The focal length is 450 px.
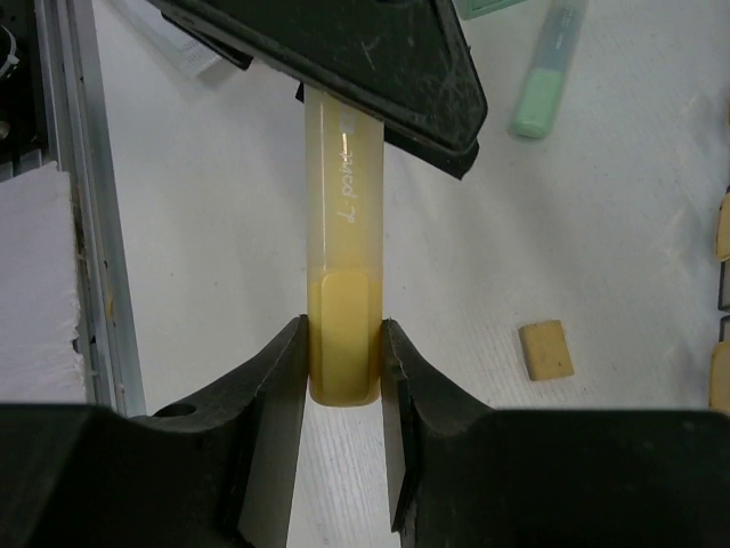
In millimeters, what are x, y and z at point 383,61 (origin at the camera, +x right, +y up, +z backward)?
(4, 49, -100)

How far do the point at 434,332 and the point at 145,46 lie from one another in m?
0.358

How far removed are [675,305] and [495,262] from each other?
10.5 cm

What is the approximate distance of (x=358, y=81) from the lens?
100 mm

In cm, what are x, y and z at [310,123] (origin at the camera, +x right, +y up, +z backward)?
(-1.6, 4.5, -12.8)

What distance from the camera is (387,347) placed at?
11.8 centimetres

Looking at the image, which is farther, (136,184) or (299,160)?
(136,184)

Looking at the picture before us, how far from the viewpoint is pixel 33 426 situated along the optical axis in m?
0.033

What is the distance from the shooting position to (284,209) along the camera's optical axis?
325mm

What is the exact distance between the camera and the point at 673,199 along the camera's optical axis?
0.273m

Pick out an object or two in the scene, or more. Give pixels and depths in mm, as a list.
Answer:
- yellow marker (343, 217): 129 mm

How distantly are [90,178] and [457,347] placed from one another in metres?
0.330

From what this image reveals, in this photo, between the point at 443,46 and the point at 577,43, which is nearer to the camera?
the point at 443,46

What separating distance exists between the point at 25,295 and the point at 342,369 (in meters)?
0.339

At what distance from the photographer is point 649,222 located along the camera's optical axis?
10.72 inches

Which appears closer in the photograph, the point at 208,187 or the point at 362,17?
the point at 362,17

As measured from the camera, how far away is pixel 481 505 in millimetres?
36

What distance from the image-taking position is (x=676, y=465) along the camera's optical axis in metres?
0.031
